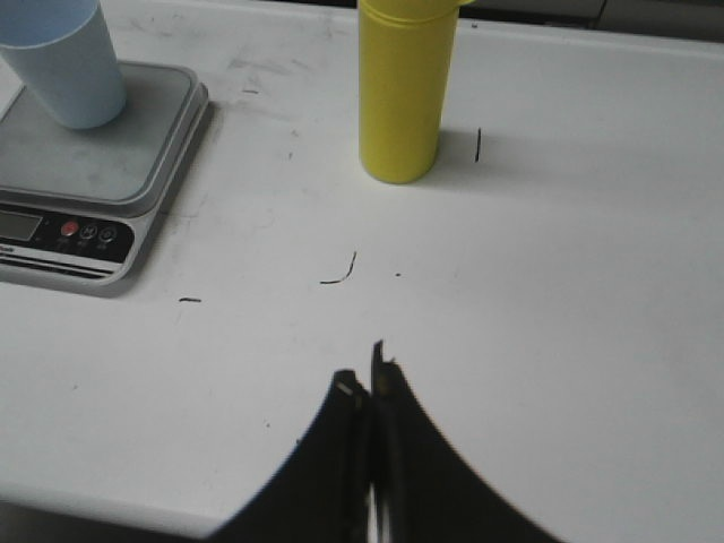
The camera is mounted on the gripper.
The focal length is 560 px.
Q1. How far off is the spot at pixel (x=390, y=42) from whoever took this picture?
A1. 31.4 cm

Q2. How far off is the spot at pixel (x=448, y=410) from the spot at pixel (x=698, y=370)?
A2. 16.6 cm

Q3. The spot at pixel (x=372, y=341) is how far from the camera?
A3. 37.7 cm

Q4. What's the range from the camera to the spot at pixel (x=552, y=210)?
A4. 43.6 cm

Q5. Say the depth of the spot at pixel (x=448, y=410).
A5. 35.1 cm

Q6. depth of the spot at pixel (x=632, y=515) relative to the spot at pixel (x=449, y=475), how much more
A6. 24.3 cm

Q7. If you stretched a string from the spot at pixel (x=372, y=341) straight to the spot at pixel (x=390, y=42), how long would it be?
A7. 18.8 cm

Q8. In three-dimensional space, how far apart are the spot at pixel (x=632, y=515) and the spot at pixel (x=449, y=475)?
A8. 30.5 cm

